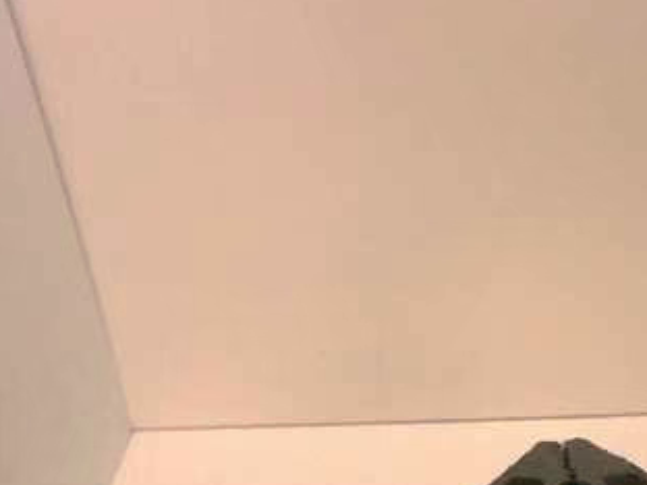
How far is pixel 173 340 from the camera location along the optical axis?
2.300ft

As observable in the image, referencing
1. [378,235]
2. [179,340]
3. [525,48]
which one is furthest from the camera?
[179,340]

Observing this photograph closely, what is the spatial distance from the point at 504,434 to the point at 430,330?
0.104 metres

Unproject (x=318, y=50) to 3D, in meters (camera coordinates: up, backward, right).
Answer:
(0.117, -0.575, 0.000)

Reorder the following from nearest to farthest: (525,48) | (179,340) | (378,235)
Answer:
(525,48)
(378,235)
(179,340)

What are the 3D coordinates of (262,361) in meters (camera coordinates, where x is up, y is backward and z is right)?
(-0.092, -0.702, -0.043)

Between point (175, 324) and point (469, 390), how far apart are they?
0.226m

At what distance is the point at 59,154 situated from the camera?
0.637m

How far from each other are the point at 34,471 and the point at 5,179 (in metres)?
0.179

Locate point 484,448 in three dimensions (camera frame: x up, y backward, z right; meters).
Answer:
(-0.158, -0.671, 0.123)

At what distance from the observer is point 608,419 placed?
2.235 feet

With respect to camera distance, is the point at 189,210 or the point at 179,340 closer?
the point at 189,210

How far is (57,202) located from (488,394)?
13.22 inches

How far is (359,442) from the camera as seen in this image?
2.287ft

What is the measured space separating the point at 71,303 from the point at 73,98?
0.138 m

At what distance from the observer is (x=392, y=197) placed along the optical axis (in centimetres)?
61.8

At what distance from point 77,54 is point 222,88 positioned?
3.44 inches

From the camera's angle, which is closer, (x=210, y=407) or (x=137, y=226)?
(x=137, y=226)

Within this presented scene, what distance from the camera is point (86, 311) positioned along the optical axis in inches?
26.60

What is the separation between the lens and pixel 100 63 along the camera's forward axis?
60.1cm

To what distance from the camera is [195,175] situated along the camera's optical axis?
63.0cm

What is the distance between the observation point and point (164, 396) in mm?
730

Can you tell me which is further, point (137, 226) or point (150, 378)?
point (150, 378)
